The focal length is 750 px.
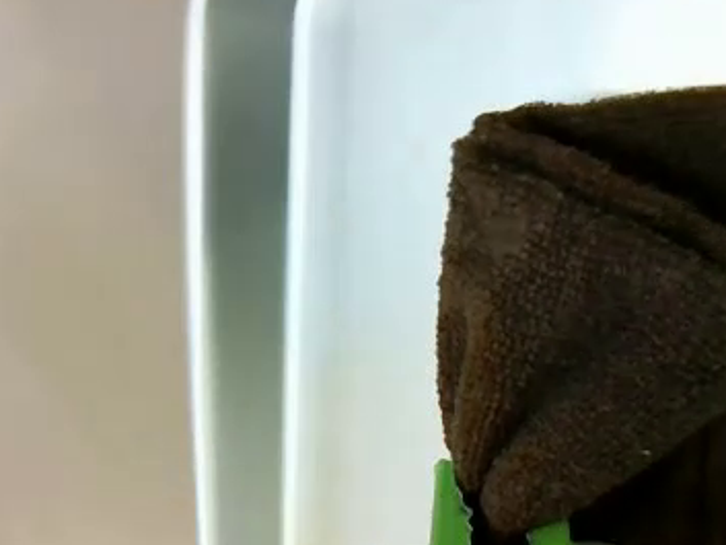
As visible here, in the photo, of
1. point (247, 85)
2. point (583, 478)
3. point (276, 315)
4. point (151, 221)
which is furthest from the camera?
point (151, 221)

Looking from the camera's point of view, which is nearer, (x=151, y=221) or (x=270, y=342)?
(x=270, y=342)

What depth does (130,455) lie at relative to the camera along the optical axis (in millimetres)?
303

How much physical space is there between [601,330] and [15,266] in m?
0.307

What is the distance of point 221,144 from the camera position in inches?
7.67

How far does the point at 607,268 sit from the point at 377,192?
0.087 m

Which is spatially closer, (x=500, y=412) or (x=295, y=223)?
(x=500, y=412)

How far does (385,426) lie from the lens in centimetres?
20.4

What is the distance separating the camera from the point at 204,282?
0.672 ft

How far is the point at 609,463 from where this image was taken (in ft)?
0.368

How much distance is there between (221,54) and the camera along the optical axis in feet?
0.613

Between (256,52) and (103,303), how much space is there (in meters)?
0.143

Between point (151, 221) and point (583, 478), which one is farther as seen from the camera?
point (151, 221)

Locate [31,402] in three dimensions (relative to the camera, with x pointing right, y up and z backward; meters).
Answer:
(-0.174, -0.068, -0.365)

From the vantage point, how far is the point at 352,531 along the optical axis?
22.2 centimetres

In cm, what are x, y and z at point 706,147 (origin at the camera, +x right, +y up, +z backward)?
(5.7, 2.1, -11.5)

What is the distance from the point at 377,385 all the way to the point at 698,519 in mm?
97

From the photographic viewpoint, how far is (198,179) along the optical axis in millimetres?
195

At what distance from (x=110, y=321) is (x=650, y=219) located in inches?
9.14

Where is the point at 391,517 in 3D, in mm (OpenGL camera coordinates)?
(9, -71, -210)

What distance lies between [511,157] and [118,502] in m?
0.275

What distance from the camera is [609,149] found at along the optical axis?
12.0 cm

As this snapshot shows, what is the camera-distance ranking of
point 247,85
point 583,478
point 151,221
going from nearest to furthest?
point 583,478
point 247,85
point 151,221
